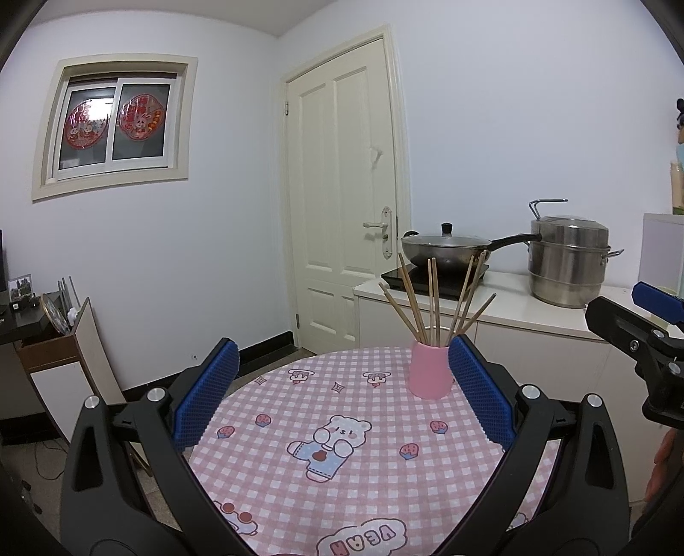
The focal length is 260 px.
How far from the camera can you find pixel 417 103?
102.8 cm

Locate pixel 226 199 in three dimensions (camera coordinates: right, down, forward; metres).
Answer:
(-0.730, -0.402, 1.506)

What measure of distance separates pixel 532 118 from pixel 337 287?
53.55 inches

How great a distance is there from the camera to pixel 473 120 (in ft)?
2.901

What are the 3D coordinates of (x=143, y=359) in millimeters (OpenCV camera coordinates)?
(-1180, 566, 1154)

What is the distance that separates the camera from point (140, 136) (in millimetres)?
1080

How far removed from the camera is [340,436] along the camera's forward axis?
326 mm

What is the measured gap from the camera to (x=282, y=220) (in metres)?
1.787

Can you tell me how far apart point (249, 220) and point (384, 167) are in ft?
3.076

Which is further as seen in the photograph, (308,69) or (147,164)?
(308,69)

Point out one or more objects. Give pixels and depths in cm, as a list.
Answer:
- door (342, 193): 142.7 cm

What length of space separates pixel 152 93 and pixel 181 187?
70.0 cm

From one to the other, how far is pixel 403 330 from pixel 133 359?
1488 millimetres

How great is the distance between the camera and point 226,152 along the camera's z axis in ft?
4.765

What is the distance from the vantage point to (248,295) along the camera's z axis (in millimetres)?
1697

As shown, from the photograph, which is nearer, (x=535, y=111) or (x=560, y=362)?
(x=560, y=362)

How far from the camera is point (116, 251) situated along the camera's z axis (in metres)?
1.026

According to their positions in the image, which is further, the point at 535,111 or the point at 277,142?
the point at 277,142
